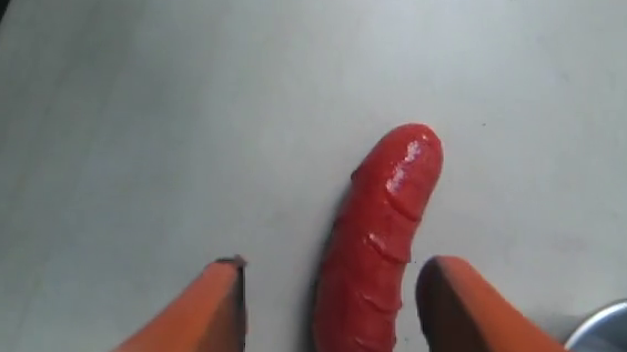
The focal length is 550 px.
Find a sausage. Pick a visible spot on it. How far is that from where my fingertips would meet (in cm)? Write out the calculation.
Where the fingertips would meet: at (341, 297), depth ≈ 12.0 cm
Sausage: at (358, 301), depth ≈ 16.8 cm
Forward = object depth - fingertip depth = 16.8 - 12.0 = 4.8 cm
Right of the fingertips ≈ 0.5 cm
Down from the fingertips ≈ 1.4 cm
Total distance = √(forward² + right² + down²) = √(4.8² + 0.5² + 1.4²) = 5.0 cm
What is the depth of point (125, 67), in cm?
19.7
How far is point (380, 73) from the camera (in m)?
0.21
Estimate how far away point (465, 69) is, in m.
0.22
